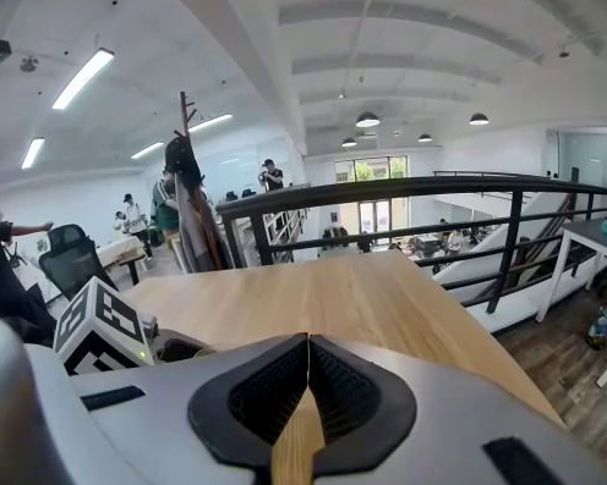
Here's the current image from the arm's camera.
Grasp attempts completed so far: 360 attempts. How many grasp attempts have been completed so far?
360 attempts

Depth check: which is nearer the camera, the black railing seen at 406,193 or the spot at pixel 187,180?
The black railing seen at 406,193

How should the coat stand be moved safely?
Hold it upright by its main pole and move it slowly so that it doesn't tip over.

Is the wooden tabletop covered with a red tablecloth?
No, the wooden tabletop is bare.

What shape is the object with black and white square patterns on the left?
A cube

